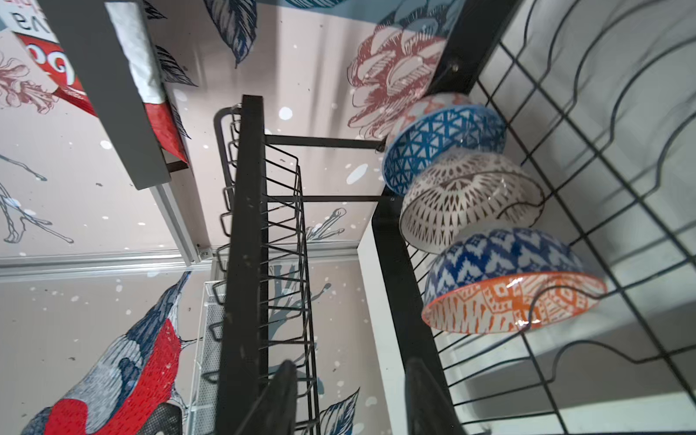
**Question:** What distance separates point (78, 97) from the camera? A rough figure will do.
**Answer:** 316 millimeters

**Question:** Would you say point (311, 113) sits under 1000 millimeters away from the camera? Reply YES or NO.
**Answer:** YES

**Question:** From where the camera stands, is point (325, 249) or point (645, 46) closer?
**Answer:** point (645, 46)

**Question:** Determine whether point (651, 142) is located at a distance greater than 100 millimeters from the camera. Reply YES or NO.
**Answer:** YES

